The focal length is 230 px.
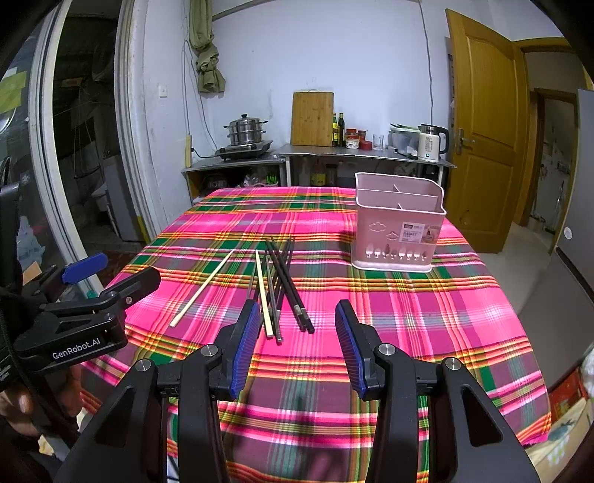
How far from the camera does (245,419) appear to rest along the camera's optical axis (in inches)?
7.04

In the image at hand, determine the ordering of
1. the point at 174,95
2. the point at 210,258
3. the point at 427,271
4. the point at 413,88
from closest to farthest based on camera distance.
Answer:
the point at 427,271, the point at 210,258, the point at 174,95, the point at 413,88

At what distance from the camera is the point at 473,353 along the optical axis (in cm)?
20.7

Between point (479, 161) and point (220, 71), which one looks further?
point (220, 71)

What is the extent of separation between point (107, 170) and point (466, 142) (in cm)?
288.9

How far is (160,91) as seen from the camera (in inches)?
39.65

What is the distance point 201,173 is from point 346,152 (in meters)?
1.070

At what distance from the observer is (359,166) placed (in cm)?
160.5

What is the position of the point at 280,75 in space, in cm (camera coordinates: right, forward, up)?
(-11.8, 141.6, 137.2)

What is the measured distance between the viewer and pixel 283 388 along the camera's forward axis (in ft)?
0.692

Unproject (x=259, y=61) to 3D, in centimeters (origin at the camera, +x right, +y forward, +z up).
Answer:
(-29.3, 135.6, 150.7)

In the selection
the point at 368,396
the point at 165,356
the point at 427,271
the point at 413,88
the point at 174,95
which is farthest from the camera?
the point at 413,88

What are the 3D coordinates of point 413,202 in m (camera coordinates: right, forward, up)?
(0.198, 0.343, 0.080)

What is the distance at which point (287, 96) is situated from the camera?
4.956ft

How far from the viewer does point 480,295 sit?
28.6 cm

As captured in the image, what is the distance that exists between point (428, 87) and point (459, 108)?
413 millimetres

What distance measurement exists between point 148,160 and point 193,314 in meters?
1.283

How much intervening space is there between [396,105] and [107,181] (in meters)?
2.575

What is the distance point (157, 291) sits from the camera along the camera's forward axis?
351 mm

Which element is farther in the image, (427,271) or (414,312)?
(427,271)

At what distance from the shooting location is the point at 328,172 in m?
1.656

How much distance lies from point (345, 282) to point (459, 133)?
4.981ft

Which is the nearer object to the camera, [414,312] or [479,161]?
[414,312]
